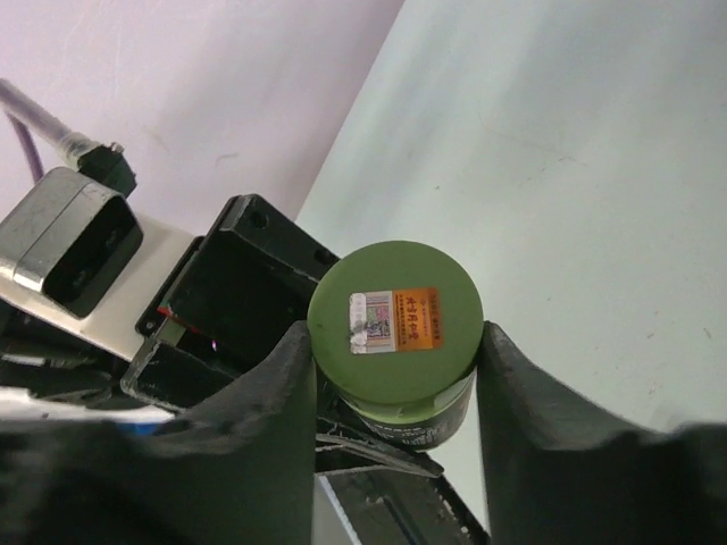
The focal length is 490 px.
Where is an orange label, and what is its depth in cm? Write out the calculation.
Location: (419, 335)
Edge pixels: (395, 321), (440, 317)
Size in pixels = √((440 - 395)² + (321 - 317)²) = 45 px
Real size ≈ 1.1 cm
Depth = focal length · real size / size in pixels = 490 · 1.1 / 45 = 12.0 cm
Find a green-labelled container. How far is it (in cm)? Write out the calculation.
Location: (395, 318)
Edge pixels: (308, 323), (473, 356)
Size in pixels = √((473 - 308)² + (356 - 323)²) = 168 px
Real size ≈ 4.2 cm
Depth = focal length · real size / size in pixels = 490 · 4.2 / 168 = 12.2 cm
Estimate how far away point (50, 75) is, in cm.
54.7
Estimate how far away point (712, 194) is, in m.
0.349
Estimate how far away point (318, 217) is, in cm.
71.1
